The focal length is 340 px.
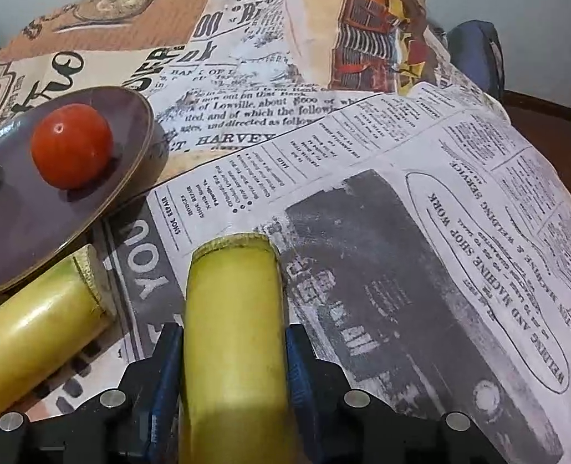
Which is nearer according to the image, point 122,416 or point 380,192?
point 122,416

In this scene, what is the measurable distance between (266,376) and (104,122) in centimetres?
15.9

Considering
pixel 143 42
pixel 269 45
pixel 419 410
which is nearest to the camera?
pixel 419 410

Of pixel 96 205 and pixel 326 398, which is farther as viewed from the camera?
pixel 96 205

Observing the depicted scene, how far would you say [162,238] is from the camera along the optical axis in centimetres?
15.7

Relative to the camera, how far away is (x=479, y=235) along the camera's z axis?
15.5 cm

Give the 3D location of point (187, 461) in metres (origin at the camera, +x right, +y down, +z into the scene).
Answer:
(-0.026, 0.067, 0.081)

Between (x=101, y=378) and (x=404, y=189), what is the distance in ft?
0.544

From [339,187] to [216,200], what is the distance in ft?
0.202

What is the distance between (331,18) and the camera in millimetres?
293

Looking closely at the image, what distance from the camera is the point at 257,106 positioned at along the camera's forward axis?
22.2 cm

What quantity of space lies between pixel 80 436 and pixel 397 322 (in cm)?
11.7

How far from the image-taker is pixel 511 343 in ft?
0.397

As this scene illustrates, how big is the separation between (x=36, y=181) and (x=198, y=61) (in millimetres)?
199

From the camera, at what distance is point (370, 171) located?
0.176 meters

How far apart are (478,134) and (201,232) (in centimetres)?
18.9

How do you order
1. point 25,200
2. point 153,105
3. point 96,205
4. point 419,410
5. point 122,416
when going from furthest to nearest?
point 153,105
point 25,200
point 96,205
point 419,410
point 122,416

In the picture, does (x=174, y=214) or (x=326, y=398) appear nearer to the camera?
(x=326, y=398)

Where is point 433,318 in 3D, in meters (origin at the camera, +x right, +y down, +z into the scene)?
(0.063, 0.035, 0.131)

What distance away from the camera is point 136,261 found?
151 mm

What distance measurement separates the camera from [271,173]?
17.7 cm

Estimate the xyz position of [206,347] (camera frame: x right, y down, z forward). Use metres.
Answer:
(-0.023, 0.035, 0.097)

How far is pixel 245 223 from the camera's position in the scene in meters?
0.158
